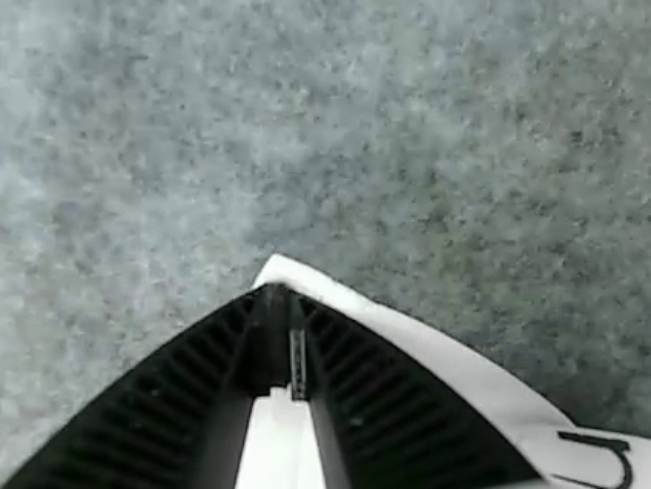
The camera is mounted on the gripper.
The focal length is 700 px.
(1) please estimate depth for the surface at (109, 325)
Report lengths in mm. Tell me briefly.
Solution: Relative to the camera, the surface at (109, 325) sits at a depth of 121 mm.
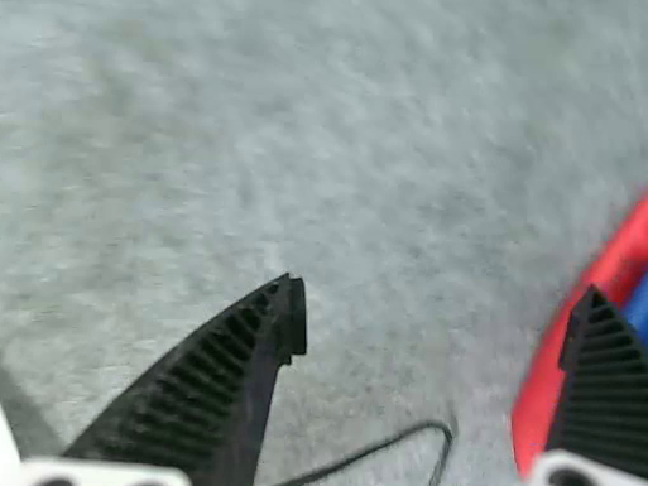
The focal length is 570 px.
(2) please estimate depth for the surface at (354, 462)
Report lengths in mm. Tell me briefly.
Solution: Relative to the camera, the surface at (354, 462) sits at a depth of 289 mm.
